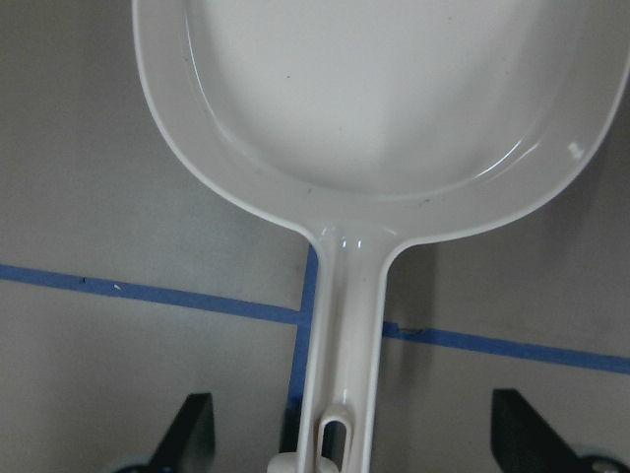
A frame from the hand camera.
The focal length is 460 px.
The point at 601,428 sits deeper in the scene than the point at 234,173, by 48 mm.
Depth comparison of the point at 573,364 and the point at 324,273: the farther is the point at 573,364.
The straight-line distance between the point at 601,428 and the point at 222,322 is 238 mm.
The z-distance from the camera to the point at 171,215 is 266 mm.
